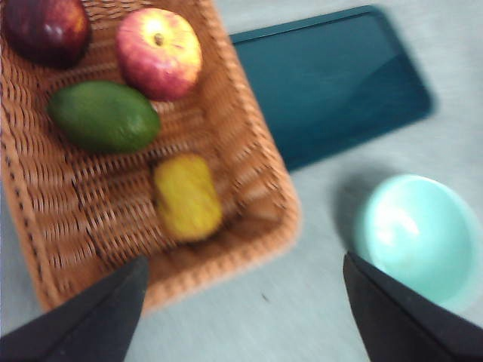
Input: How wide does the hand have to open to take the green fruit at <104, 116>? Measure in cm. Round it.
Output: 6
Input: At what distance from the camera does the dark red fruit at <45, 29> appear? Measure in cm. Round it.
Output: 26
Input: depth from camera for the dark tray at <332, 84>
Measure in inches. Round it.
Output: 16
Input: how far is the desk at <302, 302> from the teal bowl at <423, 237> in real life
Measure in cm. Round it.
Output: 16
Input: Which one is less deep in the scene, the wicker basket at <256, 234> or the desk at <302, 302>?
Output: wicker basket
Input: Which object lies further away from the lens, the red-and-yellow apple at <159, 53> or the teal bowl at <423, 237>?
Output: teal bowl
